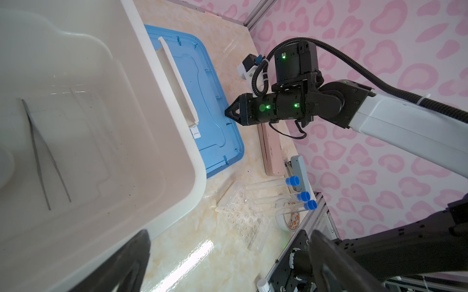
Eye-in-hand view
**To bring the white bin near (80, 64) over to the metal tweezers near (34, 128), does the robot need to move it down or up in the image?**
down

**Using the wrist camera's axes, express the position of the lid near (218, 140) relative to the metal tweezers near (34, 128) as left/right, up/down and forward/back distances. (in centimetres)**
right: 23.3 / down: 1.0 / forward: 18.8

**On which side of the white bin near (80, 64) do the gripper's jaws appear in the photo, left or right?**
right

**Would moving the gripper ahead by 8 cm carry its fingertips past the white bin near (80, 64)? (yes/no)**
no

